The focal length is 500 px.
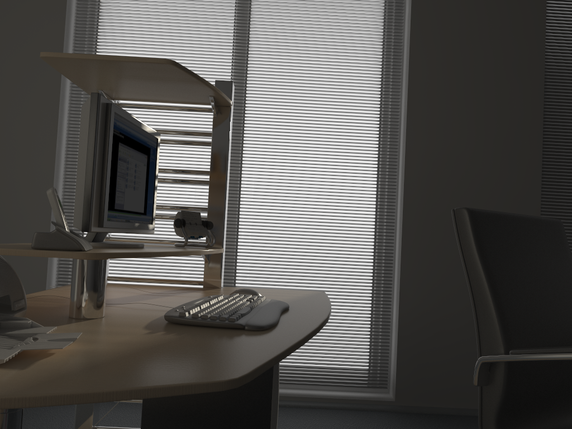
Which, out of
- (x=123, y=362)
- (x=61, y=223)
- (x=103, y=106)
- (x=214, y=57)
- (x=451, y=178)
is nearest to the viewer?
(x=123, y=362)

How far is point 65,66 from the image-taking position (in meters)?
1.60

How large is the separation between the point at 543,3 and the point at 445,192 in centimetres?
127

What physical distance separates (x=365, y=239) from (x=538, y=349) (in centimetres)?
200

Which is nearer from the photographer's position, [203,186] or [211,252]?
[211,252]

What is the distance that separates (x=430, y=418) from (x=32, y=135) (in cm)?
273

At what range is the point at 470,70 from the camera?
2.89 meters

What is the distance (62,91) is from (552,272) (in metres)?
2.68

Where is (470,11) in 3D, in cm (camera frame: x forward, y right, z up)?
(291, 108, 119)

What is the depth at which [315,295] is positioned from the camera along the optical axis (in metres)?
1.89

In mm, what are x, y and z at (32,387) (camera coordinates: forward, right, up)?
(658, -337, -230)

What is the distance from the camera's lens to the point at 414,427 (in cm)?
256

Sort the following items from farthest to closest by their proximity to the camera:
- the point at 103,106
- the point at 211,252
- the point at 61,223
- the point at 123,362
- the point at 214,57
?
the point at 214,57
the point at 211,252
the point at 103,106
the point at 61,223
the point at 123,362

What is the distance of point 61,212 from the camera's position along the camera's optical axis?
120 centimetres

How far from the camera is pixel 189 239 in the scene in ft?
9.44

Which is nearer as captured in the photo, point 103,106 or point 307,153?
point 103,106

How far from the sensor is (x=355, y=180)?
3039 mm

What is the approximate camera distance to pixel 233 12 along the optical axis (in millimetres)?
3072

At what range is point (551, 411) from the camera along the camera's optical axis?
128cm

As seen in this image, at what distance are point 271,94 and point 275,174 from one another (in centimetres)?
50

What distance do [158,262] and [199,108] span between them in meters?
1.17

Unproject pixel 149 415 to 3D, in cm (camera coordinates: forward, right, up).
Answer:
(170, -47, -69)

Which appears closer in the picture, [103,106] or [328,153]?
[103,106]
